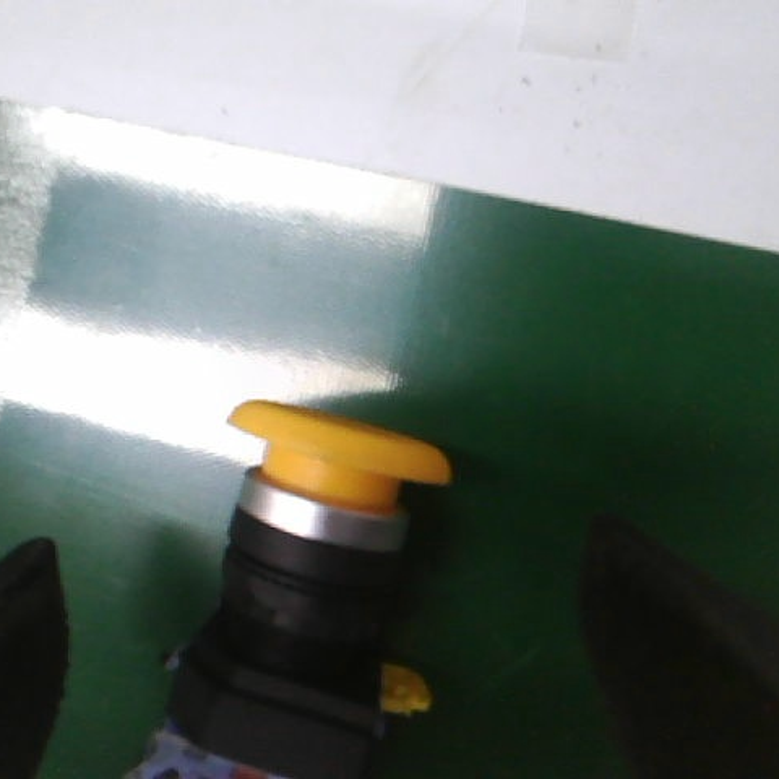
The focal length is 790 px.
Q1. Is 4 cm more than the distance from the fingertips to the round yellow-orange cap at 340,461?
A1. Yes

